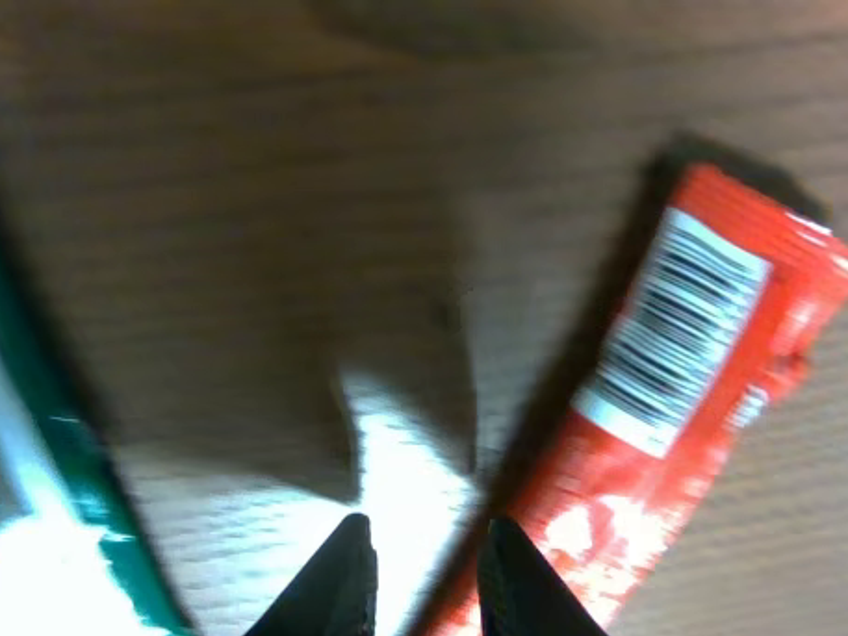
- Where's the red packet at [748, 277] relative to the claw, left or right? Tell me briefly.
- Going by the photo, right.
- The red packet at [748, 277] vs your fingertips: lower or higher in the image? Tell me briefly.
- In the image, the red packet at [748, 277] appears higher than the fingertips.
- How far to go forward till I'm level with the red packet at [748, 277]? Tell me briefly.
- The red packet at [748, 277]: 1.0 cm.
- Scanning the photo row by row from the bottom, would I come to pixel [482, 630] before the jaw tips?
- Yes.
